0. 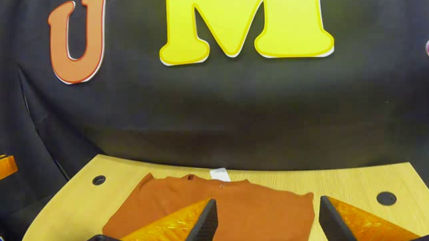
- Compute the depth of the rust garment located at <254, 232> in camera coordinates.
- 39.1 centimeters
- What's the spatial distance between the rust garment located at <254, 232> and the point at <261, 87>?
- 35.9 centimeters
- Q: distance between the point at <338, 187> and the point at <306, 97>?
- 29.7 centimeters
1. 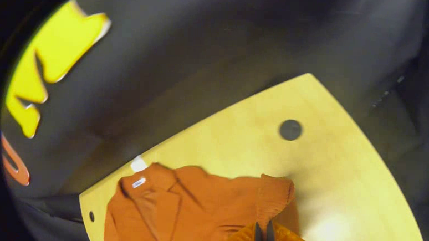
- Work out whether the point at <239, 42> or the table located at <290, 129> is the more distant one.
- The table located at <290, 129>
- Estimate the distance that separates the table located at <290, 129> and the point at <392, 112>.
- 55.8 centimeters
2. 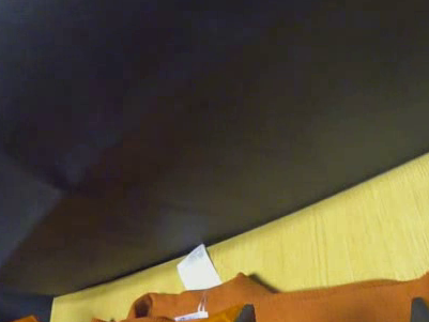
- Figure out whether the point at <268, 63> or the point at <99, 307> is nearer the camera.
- The point at <268, 63>
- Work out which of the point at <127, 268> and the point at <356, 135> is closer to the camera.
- The point at <356, 135>
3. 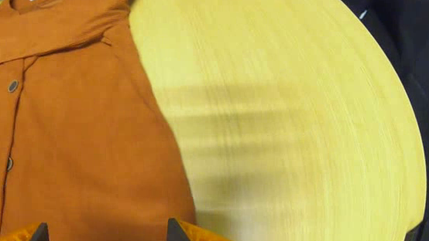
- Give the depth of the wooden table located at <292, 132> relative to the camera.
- 27.3 centimeters
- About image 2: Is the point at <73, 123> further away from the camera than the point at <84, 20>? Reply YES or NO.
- YES
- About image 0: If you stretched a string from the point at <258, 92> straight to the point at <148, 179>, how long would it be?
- 45.5 centimeters
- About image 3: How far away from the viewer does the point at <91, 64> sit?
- 29.5 centimeters
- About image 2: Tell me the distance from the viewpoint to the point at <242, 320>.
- 13.3 centimeters
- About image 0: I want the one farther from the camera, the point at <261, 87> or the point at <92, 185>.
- The point at <92, 185>
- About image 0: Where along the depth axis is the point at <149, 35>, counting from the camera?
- 48.5 centimeters
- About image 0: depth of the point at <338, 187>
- 48.0 centimeters
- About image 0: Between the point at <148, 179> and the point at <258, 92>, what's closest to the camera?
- The point at <258, 92>
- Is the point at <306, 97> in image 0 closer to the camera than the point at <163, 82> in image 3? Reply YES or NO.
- NO
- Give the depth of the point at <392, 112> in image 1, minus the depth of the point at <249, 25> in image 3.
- 11.8 centimeters
